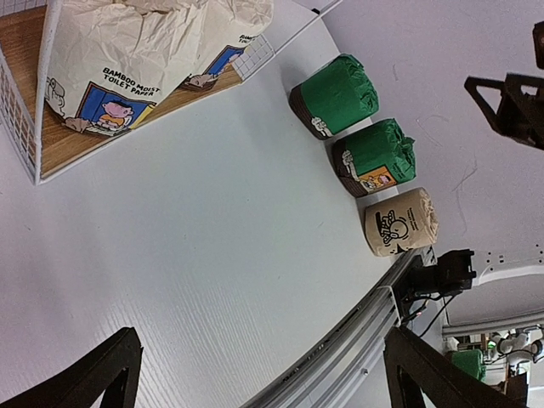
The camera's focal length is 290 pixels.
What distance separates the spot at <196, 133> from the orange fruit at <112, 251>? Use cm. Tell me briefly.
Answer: There isn't an orange fruit in this view.
Point to any green rolls, then give the depth in cm.
Answer: <336, 93>, 41.6 cm
Distance of the spot at <267, 335> from the lens? Use cm. Answer in a sentence.
Answer: The distance from the camera to the spot at <267, 335> is 30.3 cm.
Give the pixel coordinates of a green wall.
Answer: I can't answer that: there isn't a green wall in the photo.
